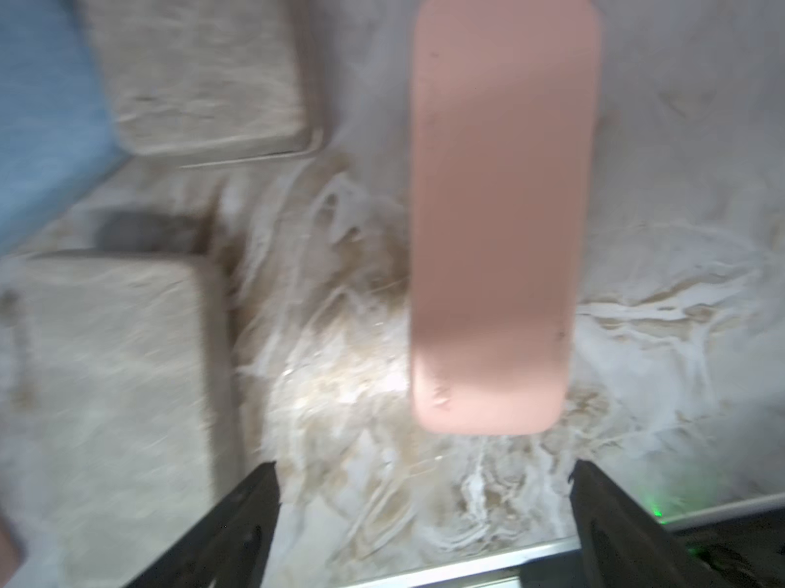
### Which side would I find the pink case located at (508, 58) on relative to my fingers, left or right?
right

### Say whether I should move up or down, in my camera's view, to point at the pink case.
up

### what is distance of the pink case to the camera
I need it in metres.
0.12

